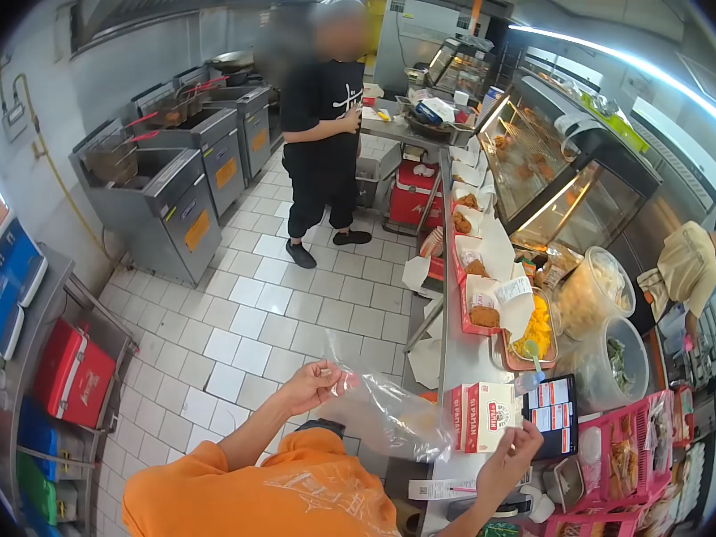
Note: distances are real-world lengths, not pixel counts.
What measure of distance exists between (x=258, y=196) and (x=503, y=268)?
2101 mm

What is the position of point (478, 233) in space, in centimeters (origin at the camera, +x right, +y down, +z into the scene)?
(48.2, -14.3, 102.3)

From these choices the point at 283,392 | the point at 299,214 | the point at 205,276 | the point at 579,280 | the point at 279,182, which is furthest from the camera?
the point at 279,182

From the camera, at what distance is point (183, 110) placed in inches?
55.11

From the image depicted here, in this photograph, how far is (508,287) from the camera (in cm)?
71.8

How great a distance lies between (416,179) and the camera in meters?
1.782

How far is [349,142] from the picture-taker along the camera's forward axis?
1.263 metres

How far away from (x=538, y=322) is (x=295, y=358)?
126.4 centimetres

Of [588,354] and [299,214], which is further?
[299,214]

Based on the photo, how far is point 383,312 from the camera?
1749 millimetres

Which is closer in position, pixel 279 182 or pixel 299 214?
pixel 299 214

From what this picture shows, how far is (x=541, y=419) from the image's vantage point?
58.1 cm

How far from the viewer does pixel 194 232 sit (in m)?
1.372

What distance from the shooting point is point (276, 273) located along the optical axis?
71.85 inches

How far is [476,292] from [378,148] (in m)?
2.675

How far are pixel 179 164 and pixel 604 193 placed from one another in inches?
73.53

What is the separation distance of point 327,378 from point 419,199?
5.247ft

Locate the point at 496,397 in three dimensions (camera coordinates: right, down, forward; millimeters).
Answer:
(325, 301, 535)

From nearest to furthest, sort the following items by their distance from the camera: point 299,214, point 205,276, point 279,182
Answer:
point 299,214 → point 205,276 → point 279,182

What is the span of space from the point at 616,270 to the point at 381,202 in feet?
5.512

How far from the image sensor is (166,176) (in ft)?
3.339

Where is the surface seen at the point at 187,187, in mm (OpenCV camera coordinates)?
(-896, -432, 1207)
